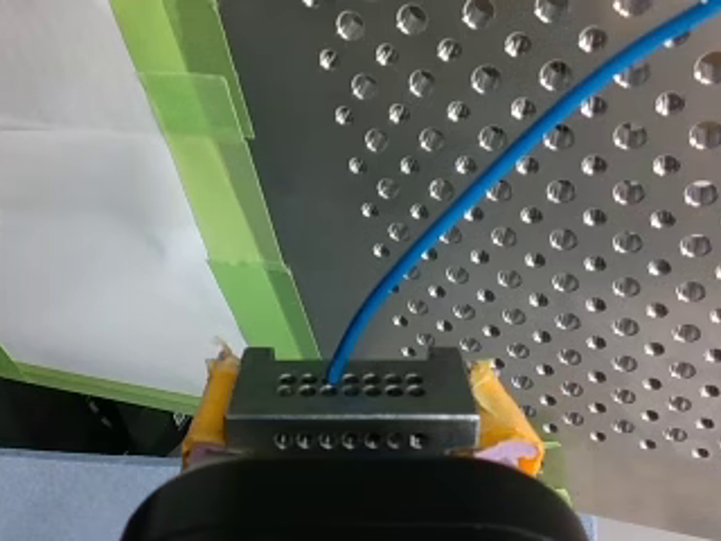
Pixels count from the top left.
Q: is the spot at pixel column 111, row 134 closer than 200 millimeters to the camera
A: No.
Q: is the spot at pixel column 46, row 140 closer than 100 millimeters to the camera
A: No.
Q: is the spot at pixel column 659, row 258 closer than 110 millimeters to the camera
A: No.
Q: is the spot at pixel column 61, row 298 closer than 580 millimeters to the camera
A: Yes.
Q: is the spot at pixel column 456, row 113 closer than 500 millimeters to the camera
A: Yes.
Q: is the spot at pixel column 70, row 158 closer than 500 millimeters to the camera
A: Yes.
